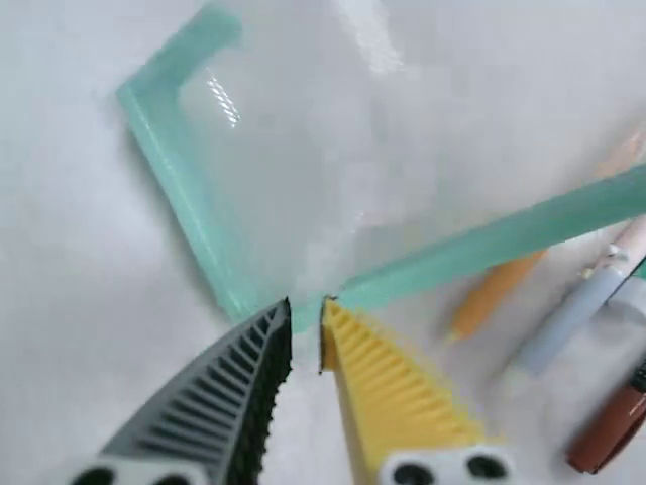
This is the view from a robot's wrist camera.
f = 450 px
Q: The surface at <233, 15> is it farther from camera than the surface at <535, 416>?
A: yes
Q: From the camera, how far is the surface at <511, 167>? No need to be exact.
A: 0.22 m
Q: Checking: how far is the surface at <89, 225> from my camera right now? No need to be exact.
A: 0.23 m
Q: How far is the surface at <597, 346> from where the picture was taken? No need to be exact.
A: 0.20 m
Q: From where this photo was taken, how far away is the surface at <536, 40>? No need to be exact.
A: 0.22 m
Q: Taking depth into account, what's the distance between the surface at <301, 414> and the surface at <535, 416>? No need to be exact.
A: 0.10 m
